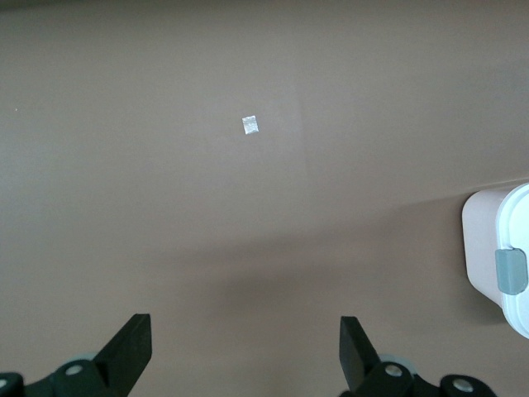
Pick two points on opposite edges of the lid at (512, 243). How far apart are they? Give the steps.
Physical span: about 20.0 cm
Endpoints: (512, 190), (512, 327)
Span in the image = 327 - 190 = 137 px
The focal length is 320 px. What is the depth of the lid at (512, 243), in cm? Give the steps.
Depth = focal length * physical span / span in the image = 320 * 20.0 / 137 = 46.7 cm
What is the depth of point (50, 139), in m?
0.569
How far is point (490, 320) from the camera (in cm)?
60.8
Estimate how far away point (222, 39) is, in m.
0.551
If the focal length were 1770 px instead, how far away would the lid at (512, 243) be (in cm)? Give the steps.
Depth = focal length * physical span / span in the image = 1770 * 20.0 / 137 = 258.4 cm
